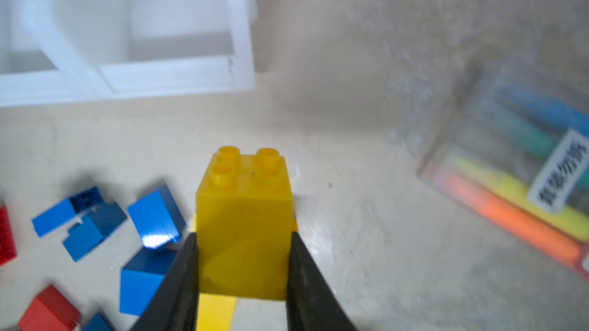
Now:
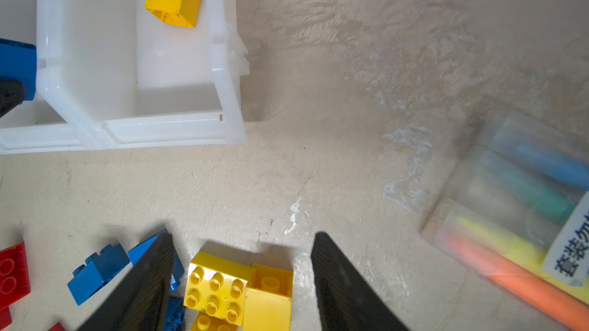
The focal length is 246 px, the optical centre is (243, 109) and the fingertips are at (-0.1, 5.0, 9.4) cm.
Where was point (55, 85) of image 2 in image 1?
[41, 19]
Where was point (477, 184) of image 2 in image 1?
[473, 128]
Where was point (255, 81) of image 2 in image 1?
[261, 30]
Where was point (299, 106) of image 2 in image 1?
[305, 56]
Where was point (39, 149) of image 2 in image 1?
[19, 102]
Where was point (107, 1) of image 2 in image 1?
out of view
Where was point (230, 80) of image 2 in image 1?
[246, 14]
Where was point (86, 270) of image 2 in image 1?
[82, 228]
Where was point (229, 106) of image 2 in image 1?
[241, 45]
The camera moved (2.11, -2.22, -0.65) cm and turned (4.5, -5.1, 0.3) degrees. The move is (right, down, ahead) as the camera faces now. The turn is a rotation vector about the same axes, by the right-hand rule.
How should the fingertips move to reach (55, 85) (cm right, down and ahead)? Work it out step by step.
Same point in image 1: (41, 19)
Lens distortion: small
Without the rotation = (41, 19) rotated by (-4.5, 5.1, -0.3) degrees = (79, 46)
Parallax in y = 46 - 85 = -39 px
Pixels from centre = 46 - 109 = -63 px
Depth = (focal length * move down - pixels from centre * move ahead) / parallax = (246 * (-2.22) - (-63) * (-0.65)) / (-39) = (-546.12 - 40.95) / (-39) = -587.07 / (-39) = 15.1 cm
Right of the camera = (x - centre x) * depth / focal length = (55 - 243) * 15.1 / 246 = -11.5 cm
Down from the camera = (y - centre y) * depth / focal length = (85 - 109) * 15.1 / 246 = -1.5 cm
From the fingertips = (right, down, depth) - fingertips = (-11.5, -1.5, 15.1) - (-0.1, 5.0, 9.4) = (-11.4, -6.5, 5.7) cm
Between the fingers? no
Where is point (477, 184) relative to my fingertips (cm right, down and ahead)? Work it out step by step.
Same point in image 1: (473, 128)
Lens distortion: small
Without the rotation = (473, 128) rotated by (-4.5, 5.1, -0.3) degrees = (521, 149)
Parallax in x = 521 - 477 = 44 px
Pixels from centre = 521 - 243 = 278 px
Depth = (focal length * move right - pixels from centre * move ahead) / parallax = (246 * 2.11 - 278 * (-0.65)) / 44 = (519.06 - (-180.7)) / 44 = 699.76 / 44 = 15.9 cm
Right of the camera ≈ 15.2 cm
Down from the camera ≈ 4.5 cm
From the fingertips = (right, down, depth) - fingertips = (15.2, 4.5, 15.9) - (-0.1, 5.0, 9.4) = (15.3, -0.5, 6.5) cm
Between the fingers? no
